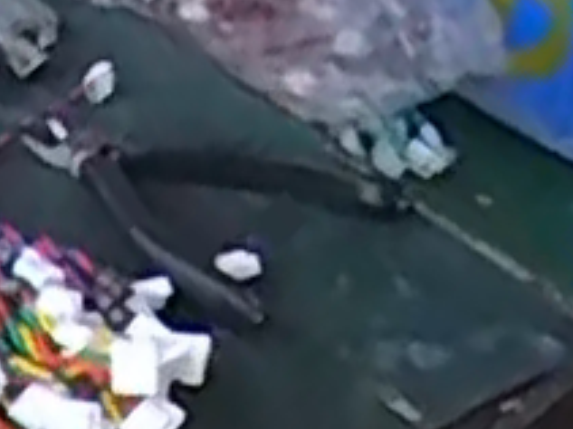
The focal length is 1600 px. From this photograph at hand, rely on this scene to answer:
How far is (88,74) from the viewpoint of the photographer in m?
0.729

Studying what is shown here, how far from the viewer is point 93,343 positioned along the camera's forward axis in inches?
19.96

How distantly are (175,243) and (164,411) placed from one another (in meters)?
0.118

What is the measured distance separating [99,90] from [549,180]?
0.892ft

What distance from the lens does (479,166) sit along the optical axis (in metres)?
0.895

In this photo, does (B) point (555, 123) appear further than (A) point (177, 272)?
Yes

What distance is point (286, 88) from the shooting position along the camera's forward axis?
811 millimetres

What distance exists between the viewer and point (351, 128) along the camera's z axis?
2.714 ft

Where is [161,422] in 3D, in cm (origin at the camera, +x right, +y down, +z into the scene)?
(-4.0, 6.6, 51.3)

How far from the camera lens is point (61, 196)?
65.8cm

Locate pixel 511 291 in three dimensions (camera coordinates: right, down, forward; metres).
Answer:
(0.089, 0.031, 0.648)

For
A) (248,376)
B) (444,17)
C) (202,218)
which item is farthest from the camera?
(444,17)

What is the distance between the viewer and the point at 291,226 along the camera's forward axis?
65.7cm

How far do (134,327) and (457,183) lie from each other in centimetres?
36.6

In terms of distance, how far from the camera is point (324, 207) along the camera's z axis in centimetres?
66.7

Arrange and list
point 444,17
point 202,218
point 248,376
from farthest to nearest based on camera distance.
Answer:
point 444,17 > point 202,218 > point 248,376

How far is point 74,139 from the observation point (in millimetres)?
674

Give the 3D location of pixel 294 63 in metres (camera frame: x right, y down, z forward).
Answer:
(0.004, -0.077, 0.816)

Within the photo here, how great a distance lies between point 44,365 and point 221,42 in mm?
319

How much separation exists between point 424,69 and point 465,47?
0.090 feet

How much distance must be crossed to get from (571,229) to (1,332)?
422 mm
